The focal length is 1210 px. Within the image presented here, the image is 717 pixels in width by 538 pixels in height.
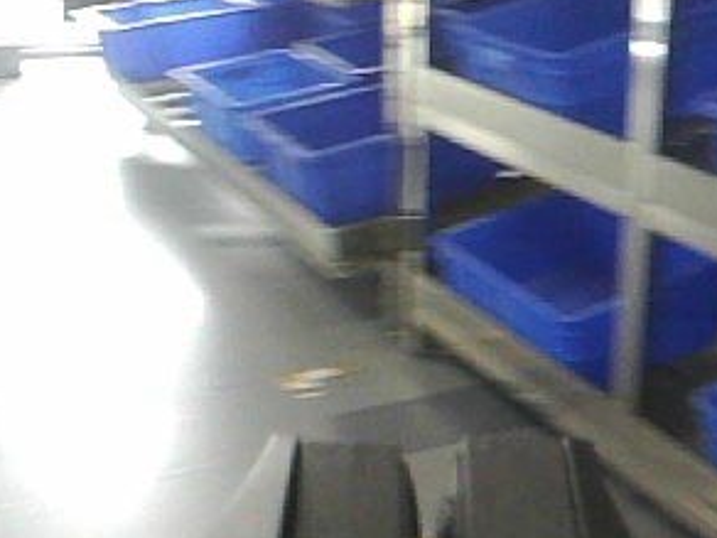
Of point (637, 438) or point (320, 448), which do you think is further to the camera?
point (637, 438)

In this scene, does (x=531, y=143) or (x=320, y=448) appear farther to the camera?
(x=531, y=143)

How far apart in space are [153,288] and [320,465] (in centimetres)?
254.8

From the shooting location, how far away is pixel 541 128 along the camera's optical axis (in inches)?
73.48

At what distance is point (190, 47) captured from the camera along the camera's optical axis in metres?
3.440

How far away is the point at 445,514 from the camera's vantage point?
4.03 inches

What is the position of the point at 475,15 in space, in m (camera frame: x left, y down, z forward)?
(-0.200, -0.431, 2.055)

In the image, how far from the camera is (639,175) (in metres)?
1.677

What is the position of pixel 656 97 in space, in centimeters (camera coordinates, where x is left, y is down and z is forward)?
(-39.8, -22.9, 160.4)

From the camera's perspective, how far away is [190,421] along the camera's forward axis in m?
2.070

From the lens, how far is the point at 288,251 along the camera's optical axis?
284.9 cm

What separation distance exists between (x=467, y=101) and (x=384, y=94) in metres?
0.658

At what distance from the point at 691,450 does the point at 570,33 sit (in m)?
0.859

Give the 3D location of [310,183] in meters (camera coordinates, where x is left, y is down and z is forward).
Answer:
(0.091, -0.167, 2.351)

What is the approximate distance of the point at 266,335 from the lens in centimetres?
240.4

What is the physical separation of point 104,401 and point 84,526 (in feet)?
1.268

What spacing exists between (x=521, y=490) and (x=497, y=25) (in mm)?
2070

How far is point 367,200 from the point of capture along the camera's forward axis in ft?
7.849

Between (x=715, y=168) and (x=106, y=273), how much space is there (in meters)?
1.484

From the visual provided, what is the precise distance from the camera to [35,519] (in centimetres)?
177.3

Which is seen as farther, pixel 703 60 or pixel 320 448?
pixel 703 60
